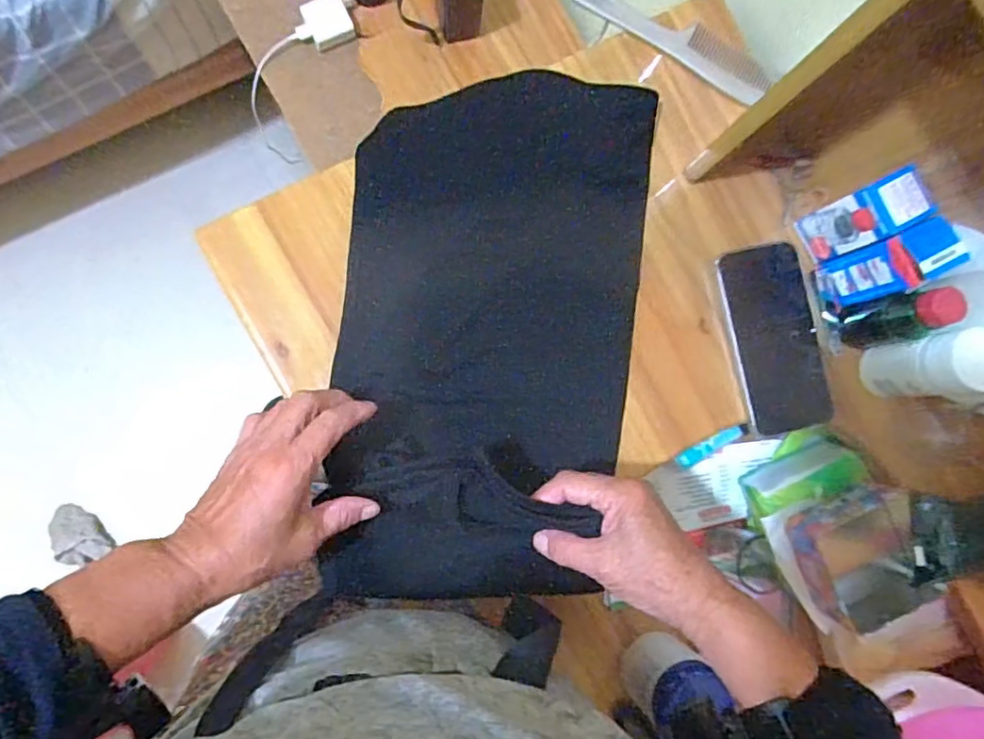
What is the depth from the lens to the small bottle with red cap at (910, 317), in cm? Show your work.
Edge pixels: (837, 330), (968, 305)
Real size across the line of sight ≈ 10.8 cm
Size in the image = sqrt((968 - 837)^2 + (330 - 305)^2) = 133 px
Focal length ≈ 610 px
Depth = focal length * real size / size in the image = 610 * 10.8 / 133 = 49.5 cm
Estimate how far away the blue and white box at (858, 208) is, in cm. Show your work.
Edge pixels: (804, 247), (925, 188)
Real size across the line of sight ≈ 11.1 cm
Size in the image = sqrt((925 - 804)^2 + (247 - 188)^2) = 135 px
Depth = focal length * real size / size in the image = 610 * 11.1 / 135 = 50.2 cm
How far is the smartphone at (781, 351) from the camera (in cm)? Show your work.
Edge pixels: (753, 246), (794, 431)
Real size across the line of sight ≈ 16.5 cm
Size in the image = sqrt((794 - 753)^2 + (431 - 246)^2) = 189 px
Depth = focal length * real size / size in the image = 610 * 16.5 / 189 = 53.3 cm
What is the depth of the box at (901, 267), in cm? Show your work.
Edge pixels: (819, 296), (961, 236)
Real size across the line of sight ≈ 12.6 cm
Size in the image = sqrt((961 - 819)^2 + (296 - 236)^2) = 154 px
Depth = focal length * real size / size in the image = 610 * 12.6 / 154 = 49.9 cm
